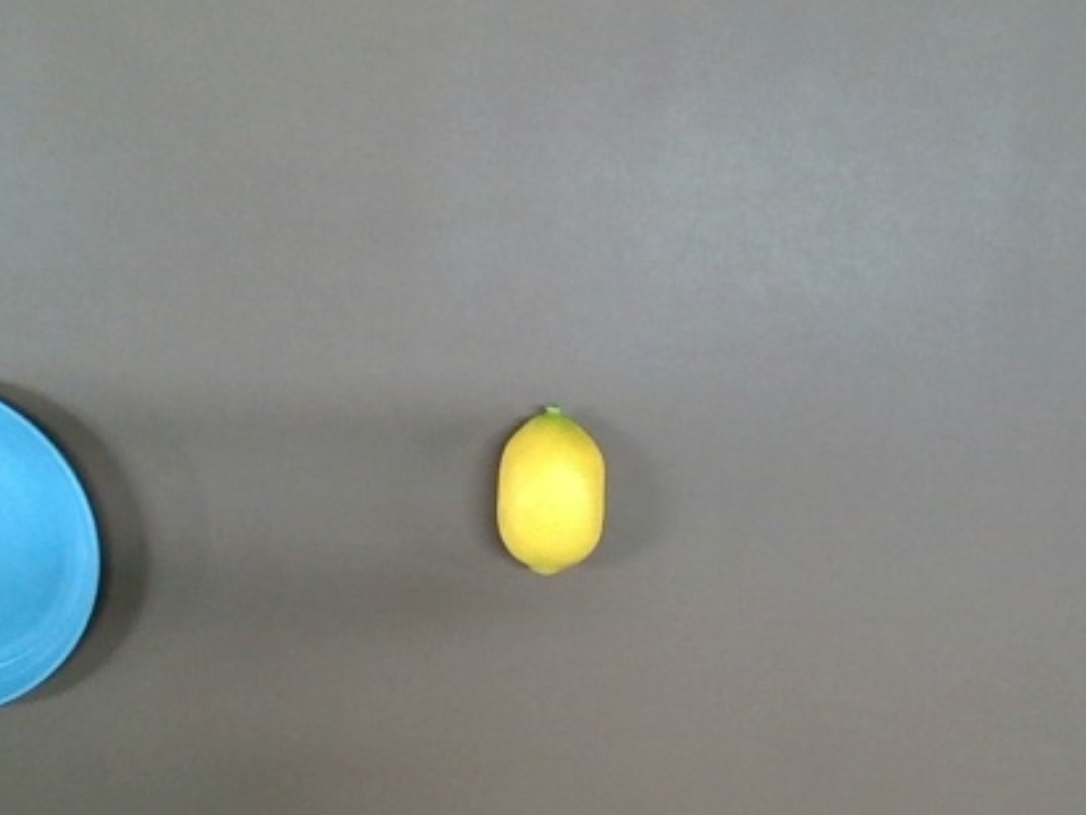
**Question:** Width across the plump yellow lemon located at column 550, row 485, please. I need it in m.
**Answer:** 0.057 metres

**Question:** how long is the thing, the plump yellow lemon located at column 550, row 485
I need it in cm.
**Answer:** 9.0 centimetres

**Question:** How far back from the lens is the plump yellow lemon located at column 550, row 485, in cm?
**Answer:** 53.7 centimetres

